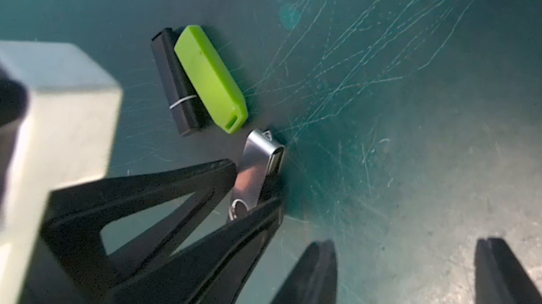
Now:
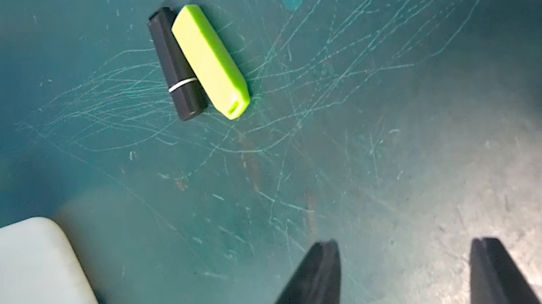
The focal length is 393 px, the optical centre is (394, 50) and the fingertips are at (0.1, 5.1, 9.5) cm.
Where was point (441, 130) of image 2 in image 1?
[428, 138]
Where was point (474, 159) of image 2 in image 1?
[459, 165]
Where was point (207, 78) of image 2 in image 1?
[207, 94]
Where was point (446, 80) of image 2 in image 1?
[431, 91]
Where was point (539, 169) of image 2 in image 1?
[517, 172]
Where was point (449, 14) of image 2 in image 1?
[434, 30]
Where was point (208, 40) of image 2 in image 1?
[209, 59]
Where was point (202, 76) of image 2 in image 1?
[203, 93]
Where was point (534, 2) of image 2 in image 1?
[509, 18]
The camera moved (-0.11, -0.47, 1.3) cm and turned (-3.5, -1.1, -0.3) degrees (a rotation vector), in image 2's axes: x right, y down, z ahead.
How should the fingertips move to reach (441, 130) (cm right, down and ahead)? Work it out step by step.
In image 1: (428, 138)
Lens distortion: small
With the camera's turn undone = (428, 138) rotated by (3.5, 1.1, 0.3) degrees = (435, 113)
Shift in y = 113 - 130 = -17 px
Pixels from centre = 113 - 50 = 63 px
Depth = (focal length * move down - pixels from centre * move ahead) / shift = (393 * (-0.47) - 63 * 1.3) / (-17) = (-184.71 - 81.9) / (-17) = -266.61 / (-17) = 15.7 cm
Right of the camera ~ 1.9 cm
Down from the camera ~ 3.0 cm
From the fingertips = (right, down, depth) - fingertips = (1.9, 3.0, 15.7) - (0.1, 5.1, 9.5) = (1.8, -2.1, 6.2) cm
Is that point where the fingertips would close? no
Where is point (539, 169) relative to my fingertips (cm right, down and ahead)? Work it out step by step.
In image 1: (517, 172)
Lens distortion: small
With the camera's turn undone = (517, 172) rotated by (3.5, 1.1, 0.3) degrees = (523, 147)
Shift in y = 147 - 169 = -22 px
Pixels from centre = 147 - 50 = 97 px
Depth = (focal length * move down - pixels from centre * move ahead) / shift = (393 * (-0.47) - 97 * 1.3) / (-22) = (-184.71 - 126.1) / (-22) = -310.81 / (-22) = 14.1 cm
Right of the camera ~ 5.2 cm
Down from the camera ~ 4.0 cm
From the fingertips = (right, down, depth) - fingertips = (5.2, 4.0, 14.1) - (0.1, 5.1, 9.5) = (5.1, -1.1, 4.6) cm
Is that point where the fingertips would close? no
